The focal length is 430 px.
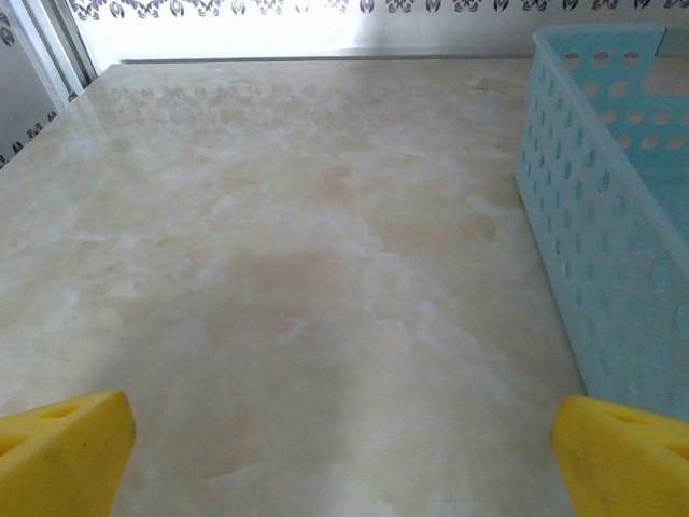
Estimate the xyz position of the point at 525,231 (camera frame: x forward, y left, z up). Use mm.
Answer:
(230, -103, 17)

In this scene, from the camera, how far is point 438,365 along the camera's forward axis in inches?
6.98

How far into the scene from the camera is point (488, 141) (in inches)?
11.56

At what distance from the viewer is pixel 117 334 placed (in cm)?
19.5

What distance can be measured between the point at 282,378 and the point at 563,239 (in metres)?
0.133

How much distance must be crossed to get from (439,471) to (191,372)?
107 millimetres

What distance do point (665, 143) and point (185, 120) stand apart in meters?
0.328

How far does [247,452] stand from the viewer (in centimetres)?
15.6

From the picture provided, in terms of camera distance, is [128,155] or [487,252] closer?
[487,252]

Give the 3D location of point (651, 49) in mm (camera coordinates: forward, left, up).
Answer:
(213, -160, 108)

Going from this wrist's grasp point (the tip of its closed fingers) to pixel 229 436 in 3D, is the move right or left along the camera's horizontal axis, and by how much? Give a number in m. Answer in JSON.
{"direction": "left", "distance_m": 0.042}

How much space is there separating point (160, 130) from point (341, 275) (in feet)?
0.678

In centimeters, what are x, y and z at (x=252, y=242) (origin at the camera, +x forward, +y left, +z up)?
(23.4, 4.7, 1.1)

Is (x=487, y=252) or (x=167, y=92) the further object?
(x=167, y=92)

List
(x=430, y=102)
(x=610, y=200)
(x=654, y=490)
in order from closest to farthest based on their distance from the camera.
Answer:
(x=654, y=490) → (x=610, y=200) → (x=430, y=102)

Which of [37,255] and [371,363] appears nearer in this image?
[371,363]

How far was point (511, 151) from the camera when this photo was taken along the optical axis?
0.284 metres

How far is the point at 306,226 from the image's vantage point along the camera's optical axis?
0.241 meters

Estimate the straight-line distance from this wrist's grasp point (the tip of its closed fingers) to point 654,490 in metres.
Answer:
0.056

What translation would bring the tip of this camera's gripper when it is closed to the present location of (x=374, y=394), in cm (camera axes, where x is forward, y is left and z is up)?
(7.6, -1.4, -1.9)

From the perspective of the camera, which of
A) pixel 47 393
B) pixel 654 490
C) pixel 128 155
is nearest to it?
pixel 654 490

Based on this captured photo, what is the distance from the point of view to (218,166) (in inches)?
11.32

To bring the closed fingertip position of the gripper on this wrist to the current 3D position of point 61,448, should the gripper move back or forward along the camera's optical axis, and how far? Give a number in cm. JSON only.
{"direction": "back", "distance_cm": 2.1}

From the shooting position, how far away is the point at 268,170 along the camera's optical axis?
28.1 centimetres

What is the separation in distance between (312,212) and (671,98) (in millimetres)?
206

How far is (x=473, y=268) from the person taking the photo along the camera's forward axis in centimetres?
21.3
